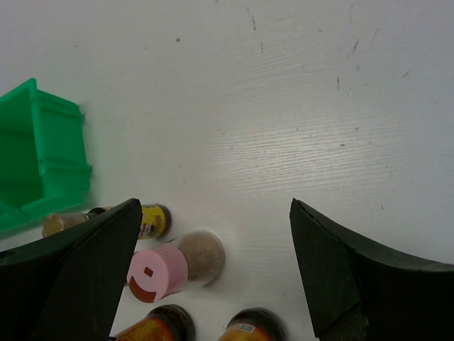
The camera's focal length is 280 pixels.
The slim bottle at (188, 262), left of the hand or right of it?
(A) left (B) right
A
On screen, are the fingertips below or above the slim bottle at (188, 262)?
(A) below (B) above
B
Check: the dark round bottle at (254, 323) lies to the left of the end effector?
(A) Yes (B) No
B
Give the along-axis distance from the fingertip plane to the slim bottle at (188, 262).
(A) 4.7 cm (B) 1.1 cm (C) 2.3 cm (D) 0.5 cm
C
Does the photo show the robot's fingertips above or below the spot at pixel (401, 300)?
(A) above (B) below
A
